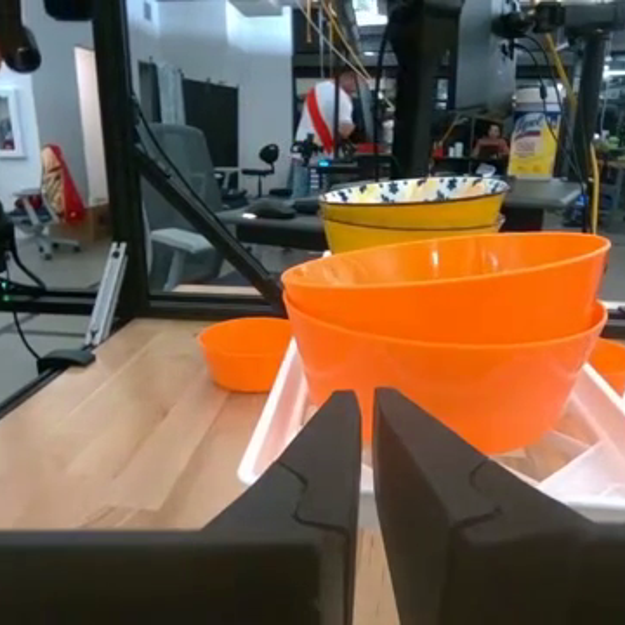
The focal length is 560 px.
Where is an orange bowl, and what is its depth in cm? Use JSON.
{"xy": [497, 289], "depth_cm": 15.8}
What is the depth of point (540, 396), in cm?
17.2
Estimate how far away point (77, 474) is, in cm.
43.0
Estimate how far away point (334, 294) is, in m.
0.173
